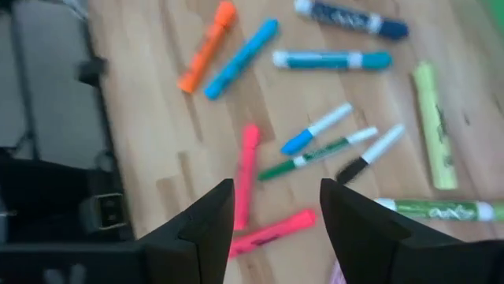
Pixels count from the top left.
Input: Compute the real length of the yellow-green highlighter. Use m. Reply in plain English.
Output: In the real world, the longest dimension of the yellow-green highlighter is about 0.119 m.
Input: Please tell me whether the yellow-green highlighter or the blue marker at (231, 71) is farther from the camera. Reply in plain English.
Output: In terms of distance to the camera, between the yellow-green highlighter and the blue marker at (231, 71) the larger belongs to the blue marker.
